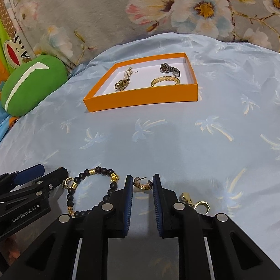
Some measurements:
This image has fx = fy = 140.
**Is the distance from the camera to point (x=75, y=197) smaller than the distance from the camera to point (x=232, y=94)?**
yes

**Give me the depth of the pale blue sheet @ (x=233, y=140). (Unit: centimetres)**
about 14.5cm

**Judge whether point (x=115, y=183) lies more than 26cm away from the camera.**
no

**Now determine: point (x=213, y=243) or point (x=220, y=57), which is farther from the camera?**
point (x=220, y=57)

**Depth reading at point (x=148, y=108)? (Unit: centimetres)**
about 22.8cm

**Work out how far point (x=179, y=105) is from the camera's viewpoint. (Unit: centimetres)**
about 21.4cm

